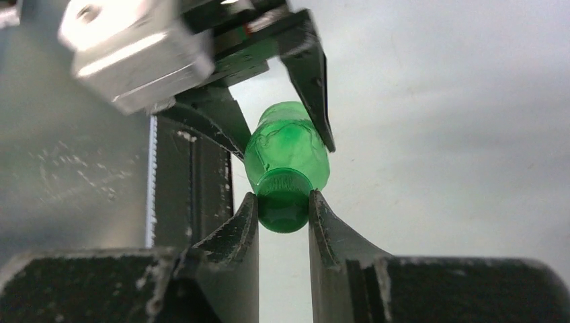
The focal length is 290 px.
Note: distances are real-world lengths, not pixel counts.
Can you estimate how far the spot at pixel (271,116) is from the spot at pixel (156,16)?
Answer: 13.7 cm
So how far away from us is the spot at pixel (165,92) in this picture?
Answer: 10.6 cm
does the spot at pixel (218,258) exceed 10 cm in distance from the camera
Yes or no?
Answer: no
How far does the camera sit from the spot at pixel (271,116)?
Answer: 22.2 cm
the spot at pixel (489,115) or the spot at pixel (156,16) nearer to camera
Answer: the spot at pixel (156,16)
please estimate depth for the spot at pixel (442,121)
Answer: 46.3 cm
